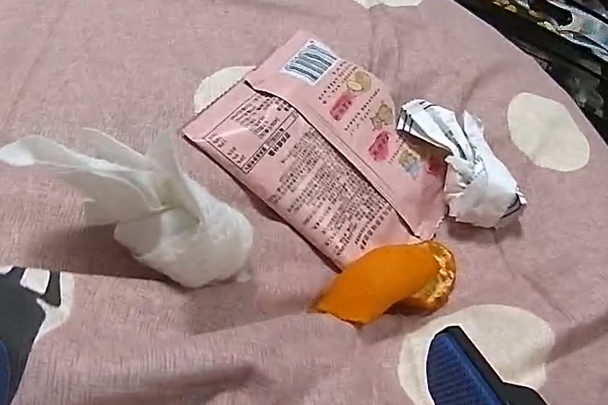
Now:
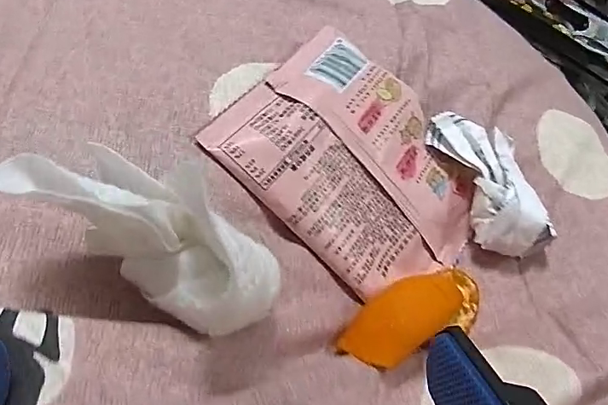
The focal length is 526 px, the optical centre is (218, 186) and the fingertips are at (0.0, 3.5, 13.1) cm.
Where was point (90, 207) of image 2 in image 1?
[85, 176]
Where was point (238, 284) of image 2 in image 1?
[209, 233]
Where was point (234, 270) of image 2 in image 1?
[205, 222]
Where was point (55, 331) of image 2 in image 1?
[57, 283]
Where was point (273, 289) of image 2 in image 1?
[246, 245]
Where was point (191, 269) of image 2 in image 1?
[172, 228]
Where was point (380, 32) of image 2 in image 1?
[353, 34]
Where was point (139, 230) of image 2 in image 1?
[127, 196]
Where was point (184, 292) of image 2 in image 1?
[167, 247]
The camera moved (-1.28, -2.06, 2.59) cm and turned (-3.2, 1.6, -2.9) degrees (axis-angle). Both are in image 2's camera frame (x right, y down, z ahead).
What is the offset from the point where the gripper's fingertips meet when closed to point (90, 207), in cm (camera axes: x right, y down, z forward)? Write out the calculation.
Match in image 1: (85, 176)
Lens distortion: small
With the camera's turn undone = (85, 176) rotated by (3.2, -1.6, 2.9) degrees = (70, 139)
Shift in y = 139 - 207 = -68 px
Pixels from centre = 139 - 186 = -47 px
Depth = (focal length * move down - pixels from centre * move ahead) / shift = (526 * (-2.06) - (-47) * 2.59) / (-68) = (-1083.56 - (-121.73)) / (-68) = -961.83 / (-68) = 14.1 cm
Right of the camera = (x - centre x) * depth / focal length = (90 - 218) * 14.1 / 526 = -3.4 cm
Down from the camera = (y - centre y) * depth / focal length = (207 - 186) * 14.1 / 526 = 0.6 cm
From the fingertips = (right, down, depth) - fingertips = (-3.4, 0.6, 14.1) - (0.0, 3.5, 13.1) = (-3.4, -2.9, 1.0) cm
Would closing now pinch that exact spot? no
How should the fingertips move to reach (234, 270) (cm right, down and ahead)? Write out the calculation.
Match in image 1: (205, 222)
Lens distortion: small
With the camera's turn undone = (205, 222) rotated by (3.2, -1.6, 2.9) degrees = (189, 192)
Shift in y = 192 - 270 = -78 px
Pixels from centre = 192 - 186 = 6 px
Depth = (focal length * move down - pixels from centre * move ahead) / shift = (526 * (-2.06) - 6 * 2.59) / (-78) = (-1083.56 - 15.54) / (-78) = -1099.1 / (-78) = 14.1 cm
Right of the camera = (x - centre x) * depth / focal length = (234 - 218) * 14.1 / 526 = 0.4 cm
Down from the camera = (y - centre y) * depth / focal length = (270 - 186) * 14.1 / 526 = 2.3 cm
From the fingertips = (right, down, depth) - fingertips = (0.4, 2.3, 14.1) - (0.0, 3.5, 13.1) = (0.4, -1.2, 1.0) cm
Would closing now pinch that exact spot? maybe
